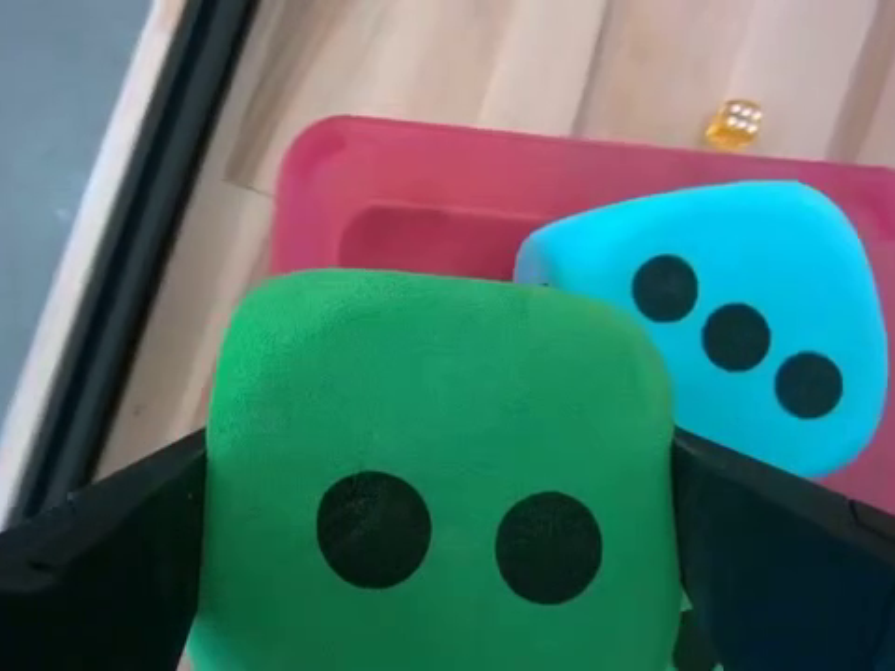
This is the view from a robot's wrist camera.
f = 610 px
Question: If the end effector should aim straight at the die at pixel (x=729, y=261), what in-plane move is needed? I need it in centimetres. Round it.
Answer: Right by 8 centimeters, then up by 2 centimeters

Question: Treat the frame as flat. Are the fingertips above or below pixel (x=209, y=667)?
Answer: Above

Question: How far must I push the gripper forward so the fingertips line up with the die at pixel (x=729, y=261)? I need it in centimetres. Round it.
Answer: 5 centimeters

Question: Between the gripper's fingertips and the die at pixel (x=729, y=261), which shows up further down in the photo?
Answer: The gripper's fingertips

